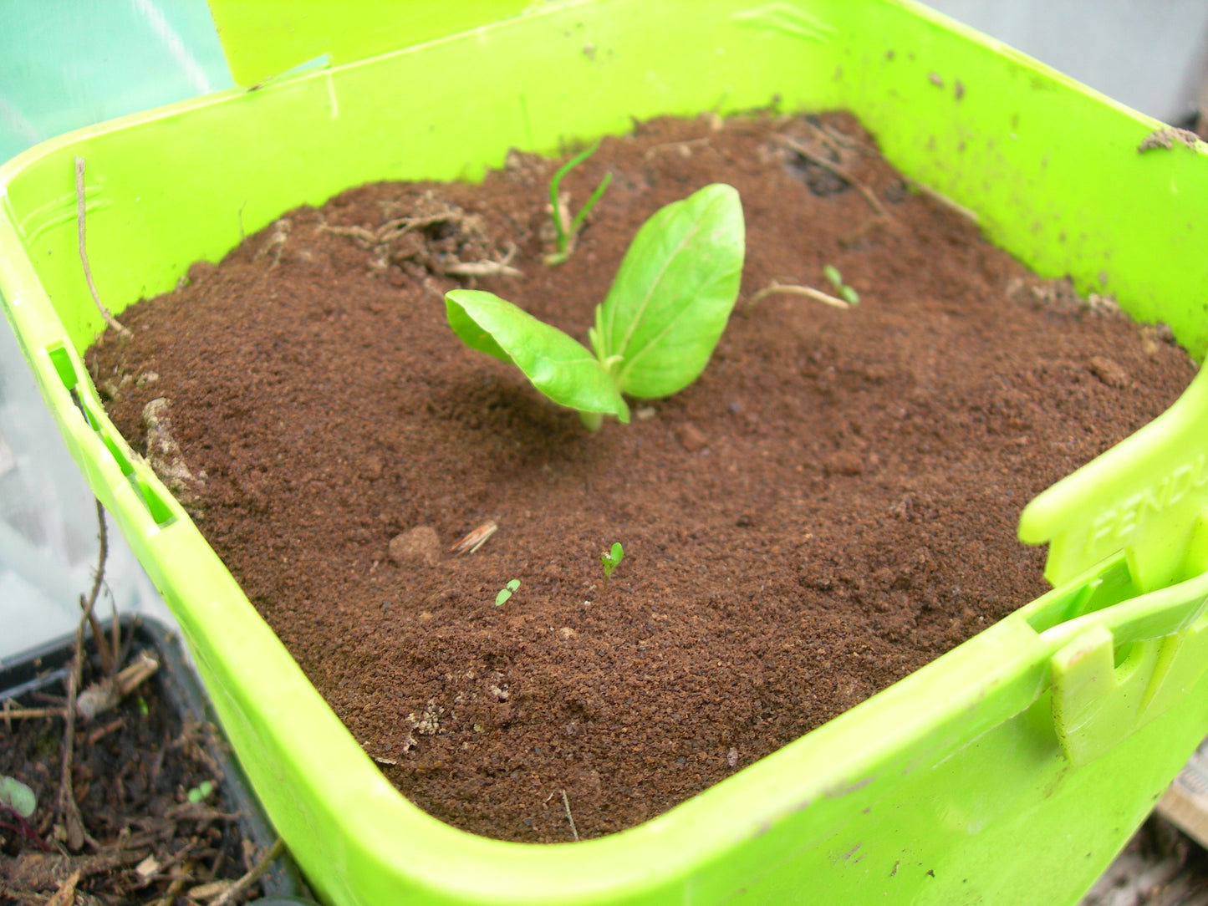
The camera is separated from the dry twig @ 84,254 by 17.7 cm.
From the lens, the pair of green leaves is about 19.2 cm away.
Looking through the camera, the spot at 470,230 is about 21.3 cm away.
The spot at 1073,125 lies at roughly 21.0 cm from the camera.
